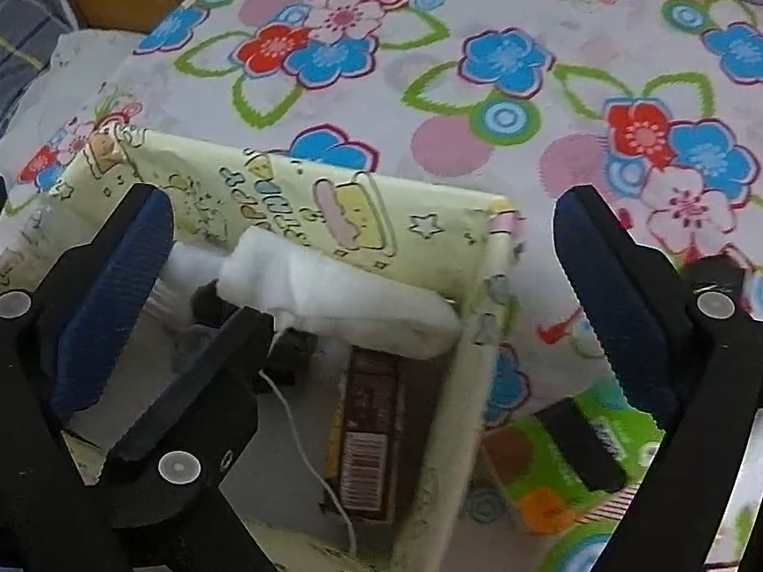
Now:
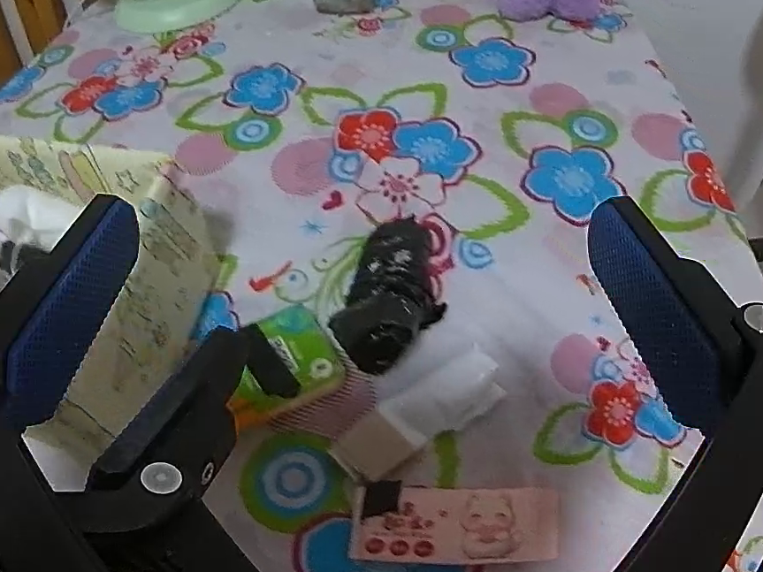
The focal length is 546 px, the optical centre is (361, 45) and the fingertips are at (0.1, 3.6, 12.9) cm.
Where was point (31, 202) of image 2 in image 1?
[294, 270]
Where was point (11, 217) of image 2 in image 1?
[256, 282]
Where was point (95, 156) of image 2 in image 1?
[379, 188]
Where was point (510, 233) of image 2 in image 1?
out of view
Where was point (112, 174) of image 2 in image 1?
[404, 216]
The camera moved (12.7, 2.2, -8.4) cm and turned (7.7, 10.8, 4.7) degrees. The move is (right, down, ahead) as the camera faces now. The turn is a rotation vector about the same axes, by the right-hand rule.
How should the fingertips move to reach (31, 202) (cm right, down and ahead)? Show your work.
Match in image 1: (294, 270)
Lens distortion: too large to triangulate
Depth by eye: about 24.1 cm
Right of the camera: about -17.4 cm
Down from the camera: about 8.3 cm
Offset = (right, down, depth) - fingertips = (-17.4, 8.3, 24.1) - (0.1, 3.6, 12.9) = (-17.5, 4.7, 11.2) cm
Between the fingers? no
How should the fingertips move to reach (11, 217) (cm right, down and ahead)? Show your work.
Match in image 1: (256, 282)
Lens distortion: too large to triangulate
Depth by eye: about 23.7 cm
Right of the camera: about -18.7 cm
Down from the camera: about 9.2 cm
Offset = (right, down, depth) - fingertips = (-18.7, 9.2, 23.7) - (0.1, 3.6, 12.9) = (-18.8, 5.6, 10.8) cm
Between the fingers? no
